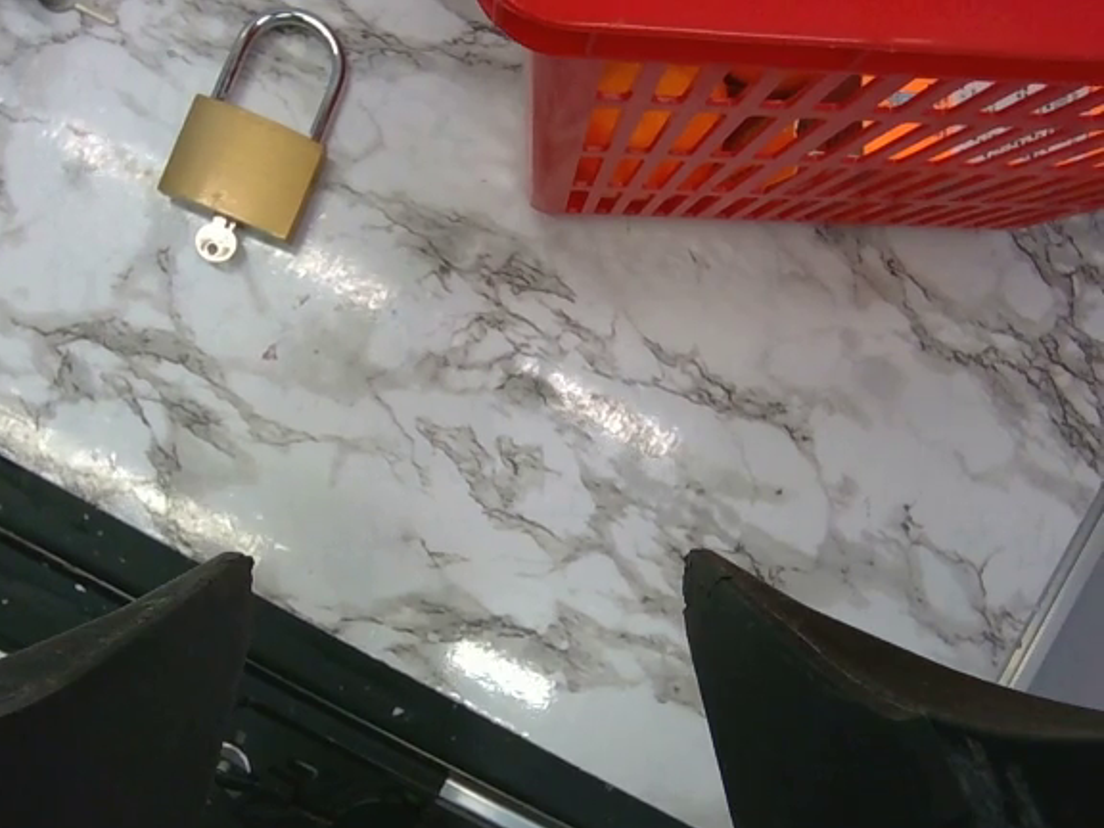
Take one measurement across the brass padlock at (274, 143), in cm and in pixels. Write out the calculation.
Physical size ≈ 6.6 cm
Edges: (192, 108), (321, 163)
Apparent size = √((321 - 192)² + (163 - 108)²) = 140 px
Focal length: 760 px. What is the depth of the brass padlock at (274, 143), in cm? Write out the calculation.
Distance from the camera = focal length × physical size / apparent size = 760 × 6.6 / 140 = 35.8 cm
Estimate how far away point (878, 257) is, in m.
0.388
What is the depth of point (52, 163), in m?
0.366
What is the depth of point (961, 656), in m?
0.395
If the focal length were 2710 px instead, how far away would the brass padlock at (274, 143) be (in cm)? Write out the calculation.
Distance from the camera = focal length × physical size / apparent size = 2710 × 6.6 / 140 = 127.8 cm
